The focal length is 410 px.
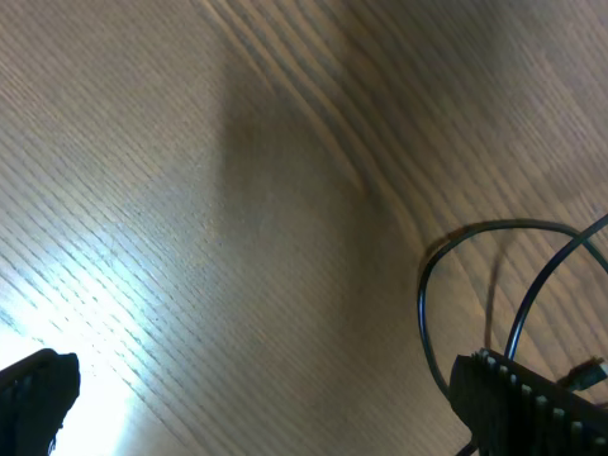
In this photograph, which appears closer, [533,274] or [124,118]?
[124,118]

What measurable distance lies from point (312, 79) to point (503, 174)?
0.441 feet

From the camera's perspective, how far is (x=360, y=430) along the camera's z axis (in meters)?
0.27

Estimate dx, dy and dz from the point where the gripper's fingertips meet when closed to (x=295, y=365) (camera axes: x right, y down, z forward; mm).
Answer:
(4, 50, 156)

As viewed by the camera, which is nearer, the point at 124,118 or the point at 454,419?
the point at 124,118

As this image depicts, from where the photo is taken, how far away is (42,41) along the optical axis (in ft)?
0.65

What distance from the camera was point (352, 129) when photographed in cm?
24.2

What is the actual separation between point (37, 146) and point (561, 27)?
0.32 meters

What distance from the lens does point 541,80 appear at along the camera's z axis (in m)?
0.27

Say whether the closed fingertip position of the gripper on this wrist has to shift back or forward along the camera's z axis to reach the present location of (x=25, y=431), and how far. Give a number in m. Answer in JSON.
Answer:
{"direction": "back", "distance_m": 0.019}

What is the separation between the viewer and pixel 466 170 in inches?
10.30

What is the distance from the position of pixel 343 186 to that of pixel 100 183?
13.6cm

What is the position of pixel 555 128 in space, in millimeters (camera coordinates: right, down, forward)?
(158, -63, 272)

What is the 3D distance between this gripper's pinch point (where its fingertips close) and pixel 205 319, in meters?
0.15

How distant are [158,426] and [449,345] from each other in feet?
0.61

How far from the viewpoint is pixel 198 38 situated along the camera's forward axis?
0.711ft

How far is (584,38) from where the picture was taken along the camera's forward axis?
0.885ft

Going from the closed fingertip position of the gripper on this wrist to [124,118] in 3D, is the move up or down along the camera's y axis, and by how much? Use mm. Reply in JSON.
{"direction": "up", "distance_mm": 92}

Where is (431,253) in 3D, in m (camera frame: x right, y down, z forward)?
(0.078, 0.016, 0.263)

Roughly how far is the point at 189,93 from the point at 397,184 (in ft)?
0.43

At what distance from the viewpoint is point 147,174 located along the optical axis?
0.22 metres

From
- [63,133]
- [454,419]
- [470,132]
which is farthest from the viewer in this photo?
[454,419]

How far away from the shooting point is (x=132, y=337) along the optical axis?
8.91 inches

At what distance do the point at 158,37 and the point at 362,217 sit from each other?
0.15 meters

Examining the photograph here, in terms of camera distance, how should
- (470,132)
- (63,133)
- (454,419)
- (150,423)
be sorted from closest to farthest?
(63,133) < (150,423) < (470,132) < (454,419)

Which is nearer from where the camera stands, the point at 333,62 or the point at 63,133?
the point at 63,133

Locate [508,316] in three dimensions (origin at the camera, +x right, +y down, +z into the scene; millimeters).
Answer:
(133, 58, 281)
